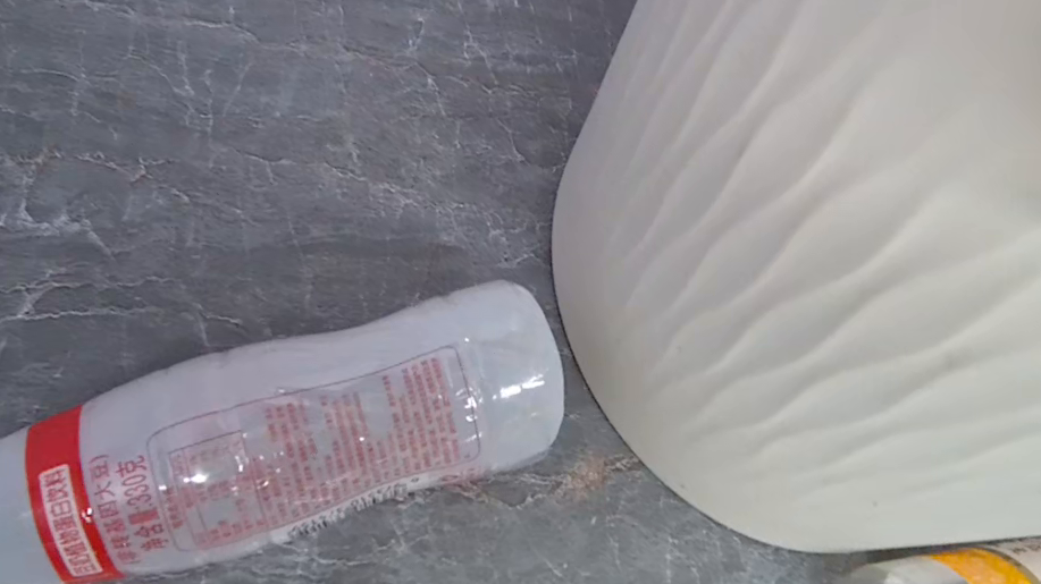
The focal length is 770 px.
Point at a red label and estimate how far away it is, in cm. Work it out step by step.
Pixel: (66, 526)
Endpoints: (46, 419), (85, 582)
Apparent size = sqrt((85 - 46)^2 + (582 - 419)^2) = 168 px
True size: about 4.1 cm
Depth = focal length * true size / apparent size = 770 * 4.1 / 168 = 18.8 cm
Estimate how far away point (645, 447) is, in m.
0.29
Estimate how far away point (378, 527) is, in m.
0.26
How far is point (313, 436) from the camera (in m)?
0.21
